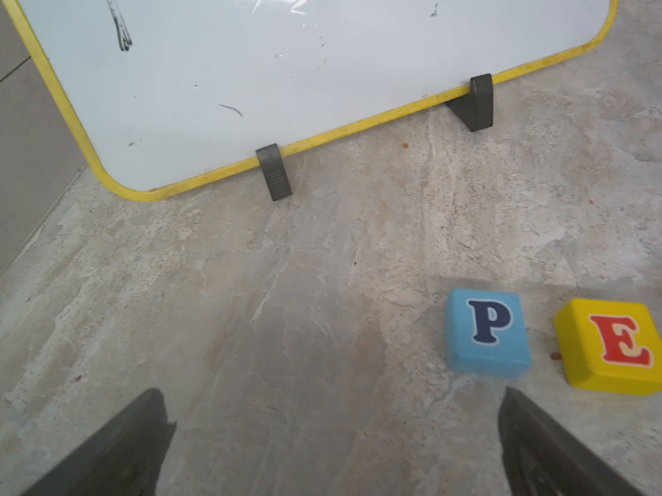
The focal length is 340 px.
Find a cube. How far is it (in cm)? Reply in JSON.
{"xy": [488, 348], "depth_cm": 13.5}
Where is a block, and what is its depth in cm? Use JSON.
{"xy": [614, 356], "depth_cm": 12.8}
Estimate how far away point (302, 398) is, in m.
0.147
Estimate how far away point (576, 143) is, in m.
0.209
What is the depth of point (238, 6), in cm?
17.7
